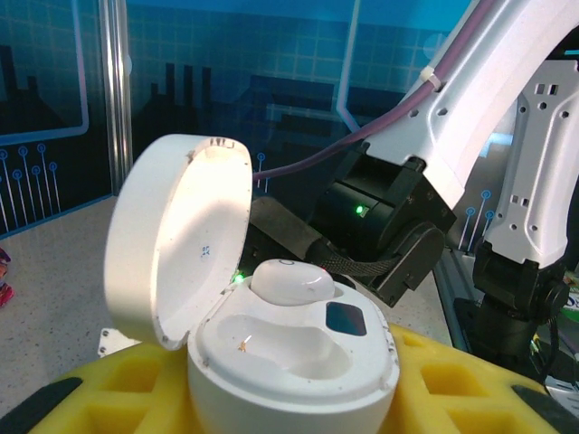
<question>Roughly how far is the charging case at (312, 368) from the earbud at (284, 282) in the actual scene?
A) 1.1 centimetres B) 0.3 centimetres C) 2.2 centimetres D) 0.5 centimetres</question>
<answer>C</answer>
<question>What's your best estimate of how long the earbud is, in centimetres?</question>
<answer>1.9 centimetres</answer>
